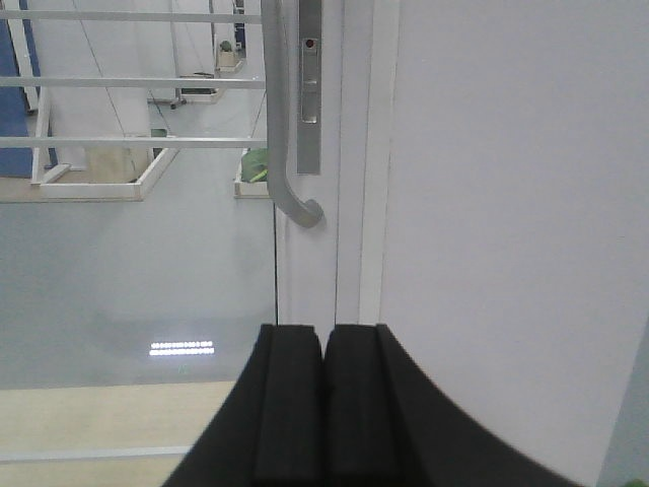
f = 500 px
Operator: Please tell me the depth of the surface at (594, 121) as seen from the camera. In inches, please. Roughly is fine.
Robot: 24
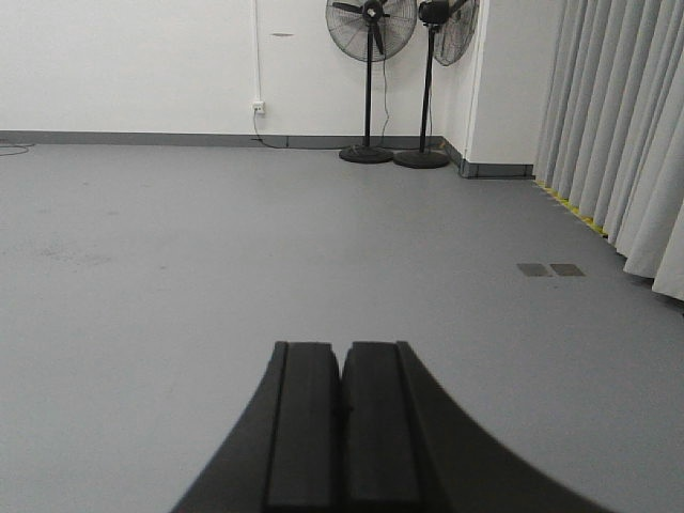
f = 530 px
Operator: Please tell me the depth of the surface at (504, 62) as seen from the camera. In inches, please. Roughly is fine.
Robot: 125
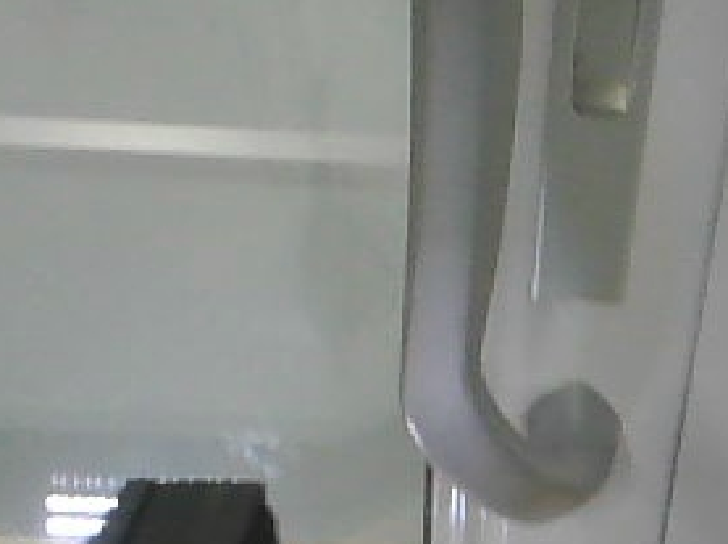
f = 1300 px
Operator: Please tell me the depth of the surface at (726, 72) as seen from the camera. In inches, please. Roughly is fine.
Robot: 13
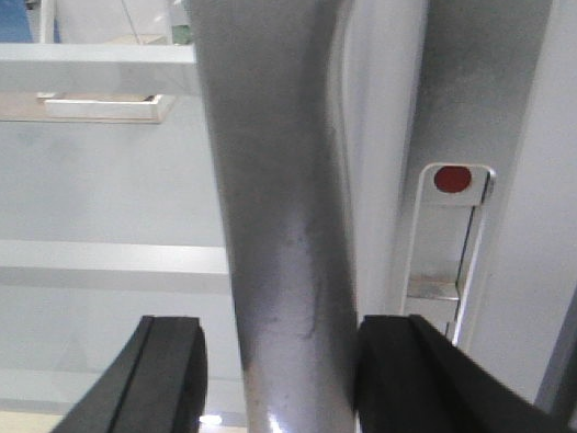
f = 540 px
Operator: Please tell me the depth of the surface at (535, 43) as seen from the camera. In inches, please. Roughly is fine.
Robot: 6
